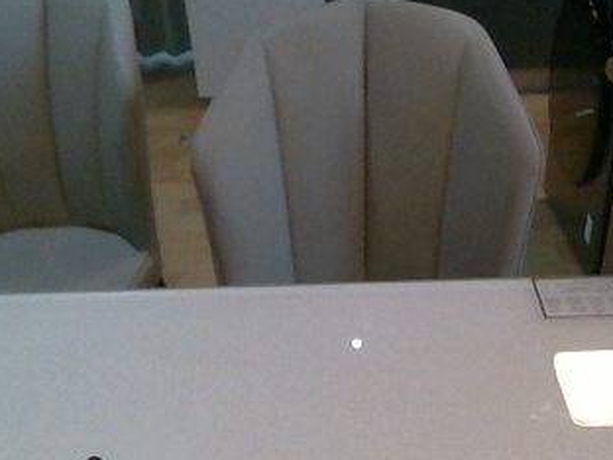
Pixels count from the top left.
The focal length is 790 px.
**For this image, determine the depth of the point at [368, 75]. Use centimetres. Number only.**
104

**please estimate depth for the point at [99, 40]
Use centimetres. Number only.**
130

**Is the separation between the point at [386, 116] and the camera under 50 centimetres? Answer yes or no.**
No.

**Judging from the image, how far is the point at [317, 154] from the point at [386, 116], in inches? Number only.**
4

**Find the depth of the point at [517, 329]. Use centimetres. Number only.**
76

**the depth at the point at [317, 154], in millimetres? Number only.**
1044

